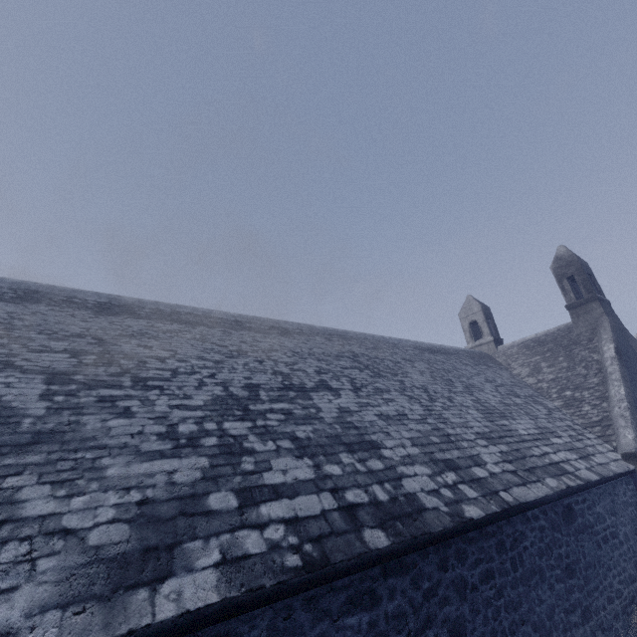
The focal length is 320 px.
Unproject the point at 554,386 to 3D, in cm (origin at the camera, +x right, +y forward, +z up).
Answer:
(1018, 1371, -293)

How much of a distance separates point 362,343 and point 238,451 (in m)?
9.29

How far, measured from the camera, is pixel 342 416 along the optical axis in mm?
6695

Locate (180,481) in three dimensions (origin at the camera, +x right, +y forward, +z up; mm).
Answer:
(-1700, 3928, -2007)

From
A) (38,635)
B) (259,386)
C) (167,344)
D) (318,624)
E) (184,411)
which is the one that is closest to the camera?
(38,635)

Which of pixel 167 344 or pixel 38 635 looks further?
pixel 167 344

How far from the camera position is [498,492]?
5.77 metres

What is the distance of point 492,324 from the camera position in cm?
2058

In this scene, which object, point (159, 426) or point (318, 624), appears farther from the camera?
point (159, 426)

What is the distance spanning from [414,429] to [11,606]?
6.50 meters

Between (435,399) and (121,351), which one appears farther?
(435,399)

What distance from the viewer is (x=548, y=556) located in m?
5.78

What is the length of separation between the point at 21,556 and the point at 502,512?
6253 mm

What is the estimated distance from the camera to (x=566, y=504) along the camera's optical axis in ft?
22.2

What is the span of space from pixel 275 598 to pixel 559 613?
217 inches

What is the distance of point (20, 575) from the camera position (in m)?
2.58

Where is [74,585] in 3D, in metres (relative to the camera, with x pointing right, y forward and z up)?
(-2.01, 2.62, -2.20)

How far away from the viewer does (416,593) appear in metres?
4.09

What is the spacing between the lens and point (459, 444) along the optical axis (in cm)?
710

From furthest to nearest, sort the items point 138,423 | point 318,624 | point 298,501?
point 138,423, point 298,501, point 318,624

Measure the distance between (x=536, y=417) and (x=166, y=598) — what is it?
11.7 metres

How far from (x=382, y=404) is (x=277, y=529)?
465 cm

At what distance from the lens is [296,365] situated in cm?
884
